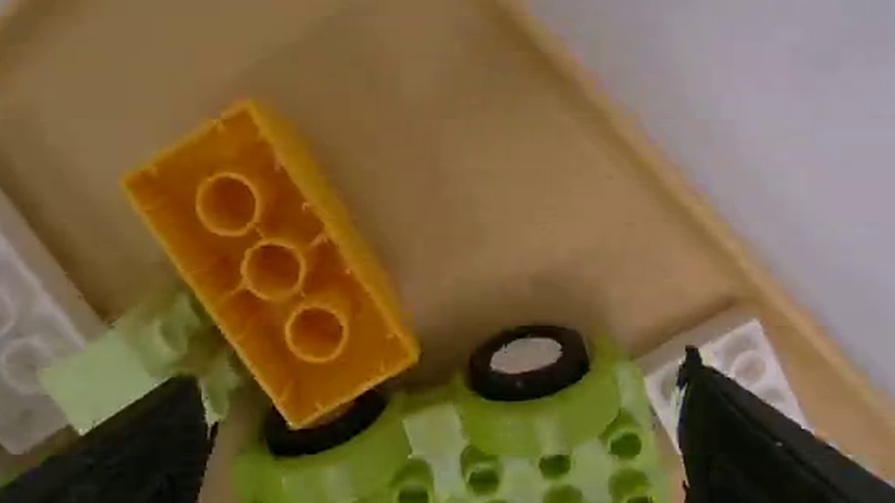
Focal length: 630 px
1. Determine the displacement, expressed in the gripper frame, that brings the fingertips to the orange brick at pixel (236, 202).
Left: 4.3 cm, up: 1.0 cm, forward: 4.5 cm
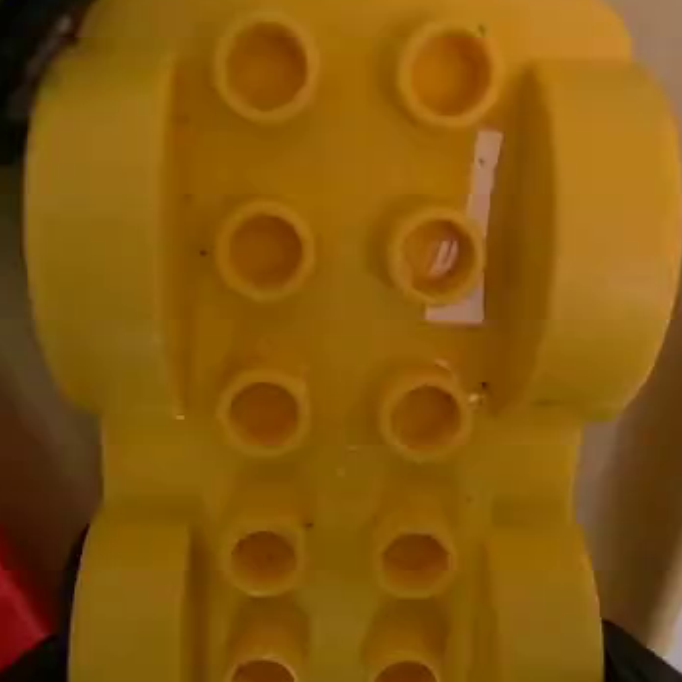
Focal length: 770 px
2. Determine the displacement, expressed in the gripper frame, that brings the fingertips to the yellow block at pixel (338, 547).
Right: 0.1 cm, up: 2.1 cm, back: 0.3 cm
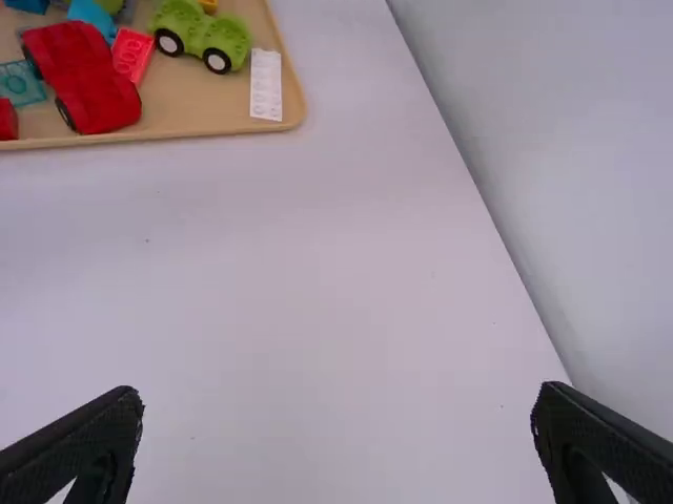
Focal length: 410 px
3. Determine the displacement, expressed in the gripper frame, that brings the fingertips to the car at pixel (183, 30).
Left: 15.3 cm, up: 9.7 cm, forward: 38.5 cm
